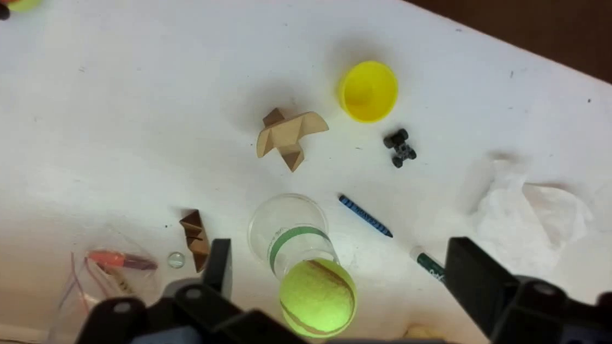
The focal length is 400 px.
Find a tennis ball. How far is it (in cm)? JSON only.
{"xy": [317, 293], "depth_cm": 30.5}
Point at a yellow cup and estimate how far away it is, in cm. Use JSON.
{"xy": [368, 88], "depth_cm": 41.5}
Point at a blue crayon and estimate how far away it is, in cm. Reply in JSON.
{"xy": [344, 199], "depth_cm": 45.1}
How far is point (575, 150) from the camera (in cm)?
48.7
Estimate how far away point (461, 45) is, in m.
0.427
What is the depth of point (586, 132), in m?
0.483
